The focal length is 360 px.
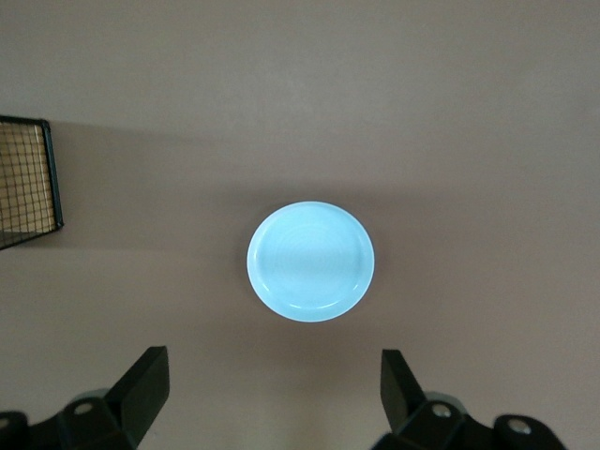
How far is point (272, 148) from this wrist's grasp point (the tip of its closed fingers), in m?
0.382

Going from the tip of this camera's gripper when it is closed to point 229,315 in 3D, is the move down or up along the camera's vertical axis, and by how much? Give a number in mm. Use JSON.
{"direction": "down", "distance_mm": 79}

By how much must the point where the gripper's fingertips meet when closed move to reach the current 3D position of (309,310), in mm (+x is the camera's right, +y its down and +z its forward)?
(22, 69, 391)

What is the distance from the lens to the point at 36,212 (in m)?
0.503

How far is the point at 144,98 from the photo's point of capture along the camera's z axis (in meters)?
0.493

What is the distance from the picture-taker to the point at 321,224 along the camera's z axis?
1.728 ft

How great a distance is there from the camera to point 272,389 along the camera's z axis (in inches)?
23.42

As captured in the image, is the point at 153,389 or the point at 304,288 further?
the point at 304,288

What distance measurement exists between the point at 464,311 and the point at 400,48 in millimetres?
393

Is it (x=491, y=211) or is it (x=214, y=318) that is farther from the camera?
(x=214, y=318)

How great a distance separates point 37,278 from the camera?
0.557 m

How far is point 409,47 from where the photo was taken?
471 millimetres

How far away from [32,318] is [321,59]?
23.34 inches

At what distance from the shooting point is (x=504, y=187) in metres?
0.511

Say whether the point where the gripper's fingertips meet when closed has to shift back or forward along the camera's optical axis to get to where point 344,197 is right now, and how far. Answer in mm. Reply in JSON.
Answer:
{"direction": "forward", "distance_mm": 356}

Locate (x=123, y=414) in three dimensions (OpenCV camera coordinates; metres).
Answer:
(-0.057, 0.060, 0.114)

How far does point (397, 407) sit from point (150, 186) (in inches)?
19.08

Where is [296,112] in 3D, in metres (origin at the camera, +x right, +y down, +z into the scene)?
(-0.008, -0.156, 0.493)

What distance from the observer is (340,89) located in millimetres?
485

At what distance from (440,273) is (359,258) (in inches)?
4.90

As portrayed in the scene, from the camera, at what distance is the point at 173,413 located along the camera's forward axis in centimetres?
61.0

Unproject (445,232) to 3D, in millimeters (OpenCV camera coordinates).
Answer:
(209, 8, 528)

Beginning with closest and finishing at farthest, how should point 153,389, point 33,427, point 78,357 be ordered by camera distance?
point 33,427 → point 153,389 → point 78,357

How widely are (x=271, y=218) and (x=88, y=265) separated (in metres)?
0.293

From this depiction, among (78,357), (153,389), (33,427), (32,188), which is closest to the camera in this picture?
(33,427)

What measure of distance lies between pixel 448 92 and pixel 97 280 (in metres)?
0.580

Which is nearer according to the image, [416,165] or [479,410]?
[416,165]
